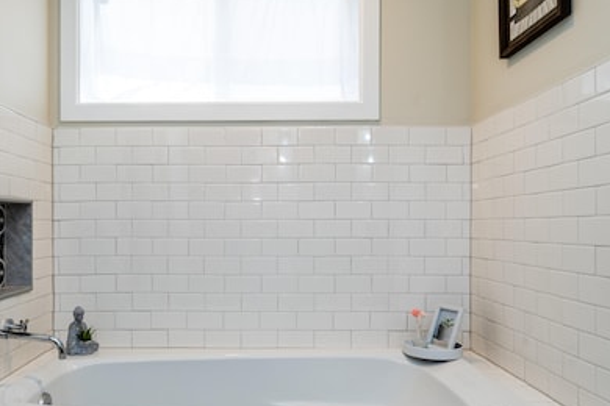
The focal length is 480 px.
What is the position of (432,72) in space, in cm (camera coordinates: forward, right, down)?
(225, 55, -57)

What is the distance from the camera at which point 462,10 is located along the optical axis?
2276 mm

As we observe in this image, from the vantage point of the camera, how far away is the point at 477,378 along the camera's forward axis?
1.76m

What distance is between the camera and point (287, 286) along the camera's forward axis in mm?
2125

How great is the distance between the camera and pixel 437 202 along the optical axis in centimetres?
222

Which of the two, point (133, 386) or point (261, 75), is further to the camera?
point (261, 75)

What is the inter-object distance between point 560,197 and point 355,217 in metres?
0.80

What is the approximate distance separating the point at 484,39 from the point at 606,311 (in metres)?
1.24

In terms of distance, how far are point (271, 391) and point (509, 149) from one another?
134 centimetres

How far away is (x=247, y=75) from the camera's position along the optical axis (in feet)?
7.24

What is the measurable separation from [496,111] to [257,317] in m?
1.31

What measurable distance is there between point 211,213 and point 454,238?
1081 mm

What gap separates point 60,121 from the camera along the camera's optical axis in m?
2.01

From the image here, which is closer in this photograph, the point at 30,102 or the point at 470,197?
the point at 30,102

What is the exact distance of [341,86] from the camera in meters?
2.26

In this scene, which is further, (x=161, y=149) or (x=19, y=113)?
(x=161, y=149)

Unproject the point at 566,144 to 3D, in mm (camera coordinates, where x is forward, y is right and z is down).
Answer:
(1580, 775, -173)

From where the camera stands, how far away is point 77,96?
2028 mm

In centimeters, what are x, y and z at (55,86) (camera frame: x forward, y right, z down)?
(202, -112, -52)

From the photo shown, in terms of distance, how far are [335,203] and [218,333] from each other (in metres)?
0.78

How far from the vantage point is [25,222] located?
180cm
